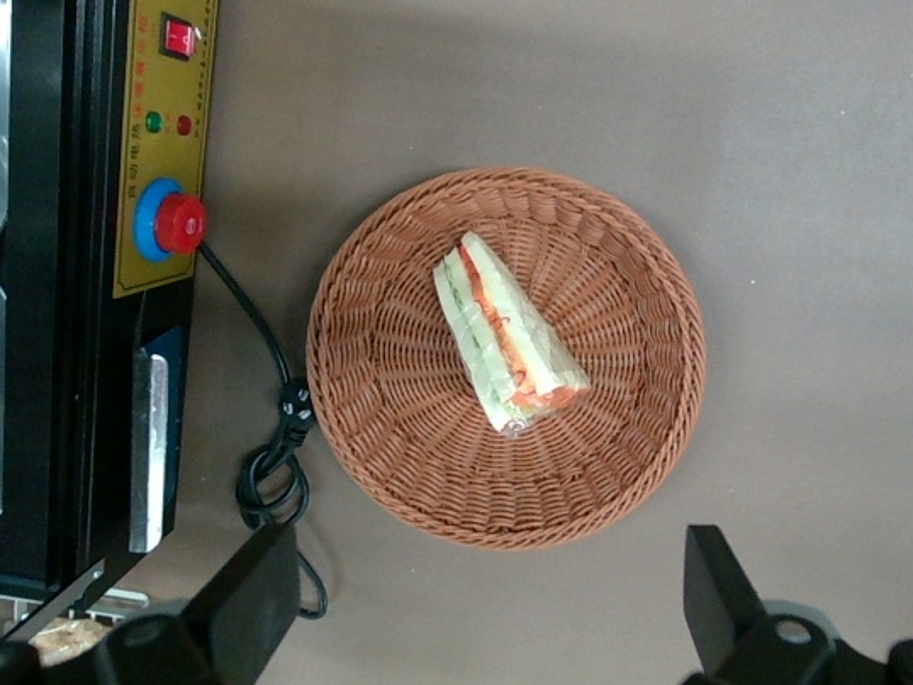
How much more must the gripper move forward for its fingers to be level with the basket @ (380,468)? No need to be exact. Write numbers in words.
Thirteen inches
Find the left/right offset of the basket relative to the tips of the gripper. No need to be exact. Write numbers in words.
Left: five inches
